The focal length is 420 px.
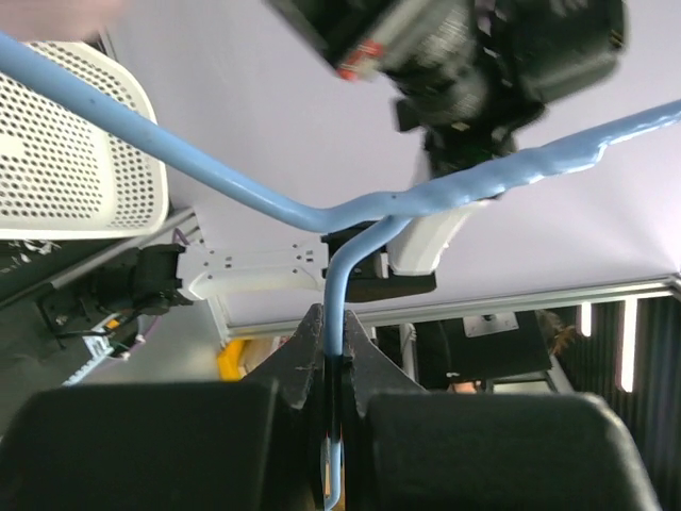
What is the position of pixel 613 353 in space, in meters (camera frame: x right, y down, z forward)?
(2.032, 0.708, 3.073)

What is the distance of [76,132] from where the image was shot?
0.582m

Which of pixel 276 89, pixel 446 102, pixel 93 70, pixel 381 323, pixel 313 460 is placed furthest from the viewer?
pixel 381 323

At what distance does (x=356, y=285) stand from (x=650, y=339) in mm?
3219

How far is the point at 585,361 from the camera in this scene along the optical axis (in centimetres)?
339.9

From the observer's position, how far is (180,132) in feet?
2.657

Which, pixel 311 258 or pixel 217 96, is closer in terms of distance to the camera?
pixel 311 258

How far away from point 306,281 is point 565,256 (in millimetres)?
566

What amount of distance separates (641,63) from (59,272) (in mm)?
934

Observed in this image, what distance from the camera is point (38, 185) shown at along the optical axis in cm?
51.2

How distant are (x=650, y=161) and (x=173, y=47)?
880mm

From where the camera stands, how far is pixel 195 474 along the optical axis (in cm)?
3.0

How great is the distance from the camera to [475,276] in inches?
33.30

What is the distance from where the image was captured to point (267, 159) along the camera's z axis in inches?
31.88

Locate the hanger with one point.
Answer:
(265, 199)

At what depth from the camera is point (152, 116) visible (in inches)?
24.75

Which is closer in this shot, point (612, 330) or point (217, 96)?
point (217, 96)

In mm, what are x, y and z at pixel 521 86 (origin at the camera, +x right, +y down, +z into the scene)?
(106, -102, 242)
